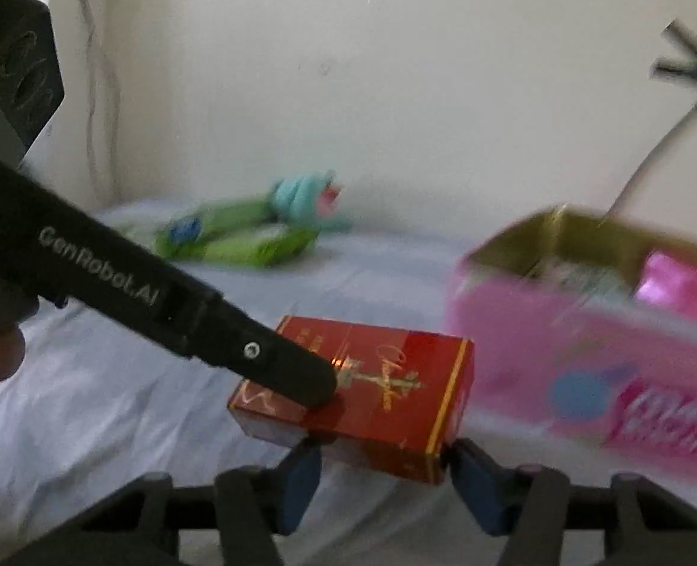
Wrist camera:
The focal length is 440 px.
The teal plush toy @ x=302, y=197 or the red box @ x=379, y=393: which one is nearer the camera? the red box
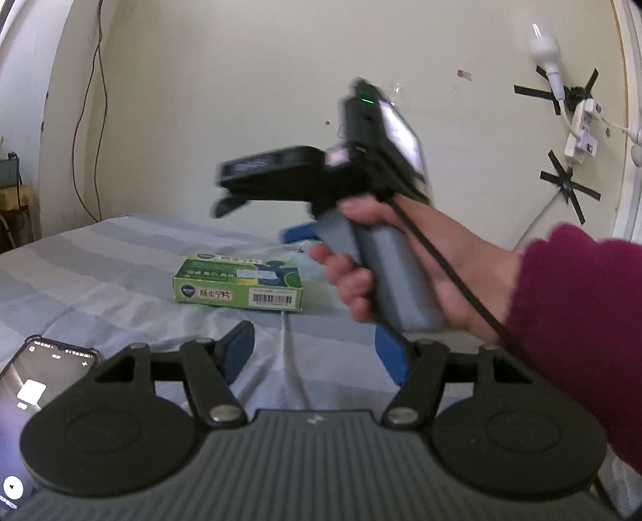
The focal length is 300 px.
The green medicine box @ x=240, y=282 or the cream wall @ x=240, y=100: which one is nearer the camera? the green medicine box
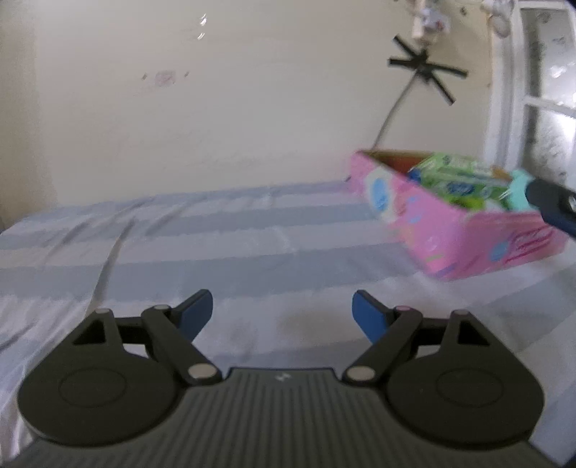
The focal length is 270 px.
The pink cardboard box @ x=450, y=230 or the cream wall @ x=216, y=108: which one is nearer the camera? the pink cardboard box
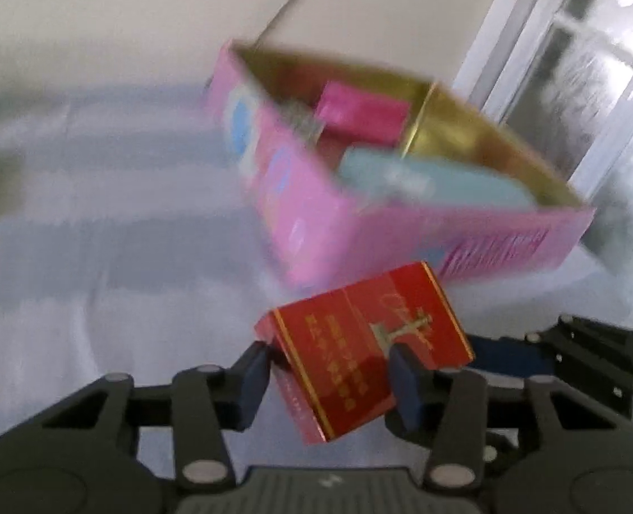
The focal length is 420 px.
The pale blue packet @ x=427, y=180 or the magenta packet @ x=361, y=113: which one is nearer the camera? the pale blue packet
